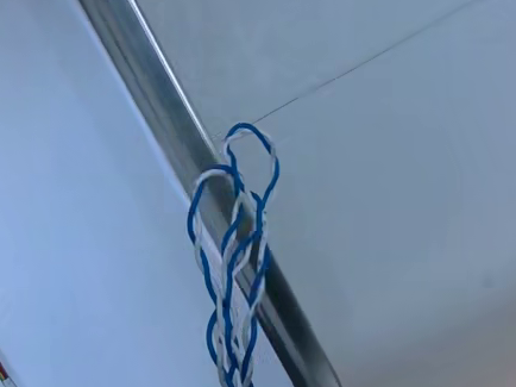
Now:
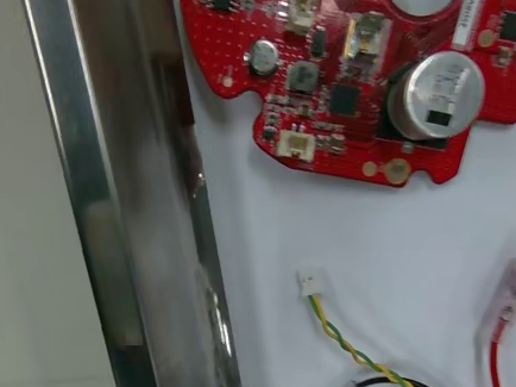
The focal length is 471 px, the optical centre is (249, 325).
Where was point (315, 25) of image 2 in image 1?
out of view
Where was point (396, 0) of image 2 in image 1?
out of view
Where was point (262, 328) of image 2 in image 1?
out of view
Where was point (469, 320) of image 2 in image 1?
out of view
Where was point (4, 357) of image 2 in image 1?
out of view
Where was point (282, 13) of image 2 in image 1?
out of view
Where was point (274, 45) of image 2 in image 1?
out of view
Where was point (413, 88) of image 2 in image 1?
out of view
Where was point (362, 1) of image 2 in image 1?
out of view
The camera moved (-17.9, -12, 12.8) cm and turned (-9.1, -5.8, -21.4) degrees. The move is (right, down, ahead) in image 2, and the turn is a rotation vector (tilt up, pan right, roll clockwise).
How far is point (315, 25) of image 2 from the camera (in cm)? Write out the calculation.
In image 1: out of view, so can't triangulate
Depth ≈ 10.2 cm
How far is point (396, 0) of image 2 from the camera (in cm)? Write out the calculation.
In image 1: out of view, so can't triangulate
Depth ≈ 10.4 cm
